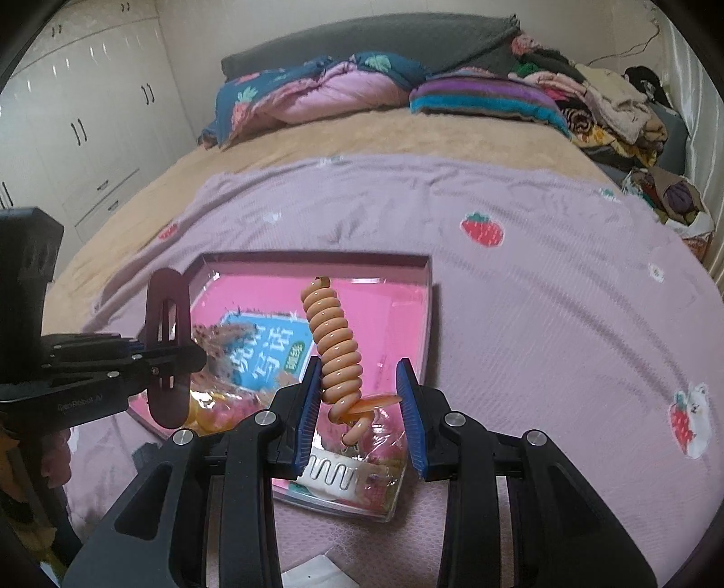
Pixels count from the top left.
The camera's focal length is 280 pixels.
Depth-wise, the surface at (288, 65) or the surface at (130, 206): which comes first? The surface at (130, 206)
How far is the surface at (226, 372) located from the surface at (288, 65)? Approximately 209.0 cm
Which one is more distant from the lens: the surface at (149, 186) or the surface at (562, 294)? The surface at (149, 186)
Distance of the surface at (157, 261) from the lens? Approximately 39.1 cm
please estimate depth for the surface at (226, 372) Approximately 22.5 cm
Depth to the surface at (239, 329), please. Approximately 25.4 cm
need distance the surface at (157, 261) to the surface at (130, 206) Approximately 92.0 cm
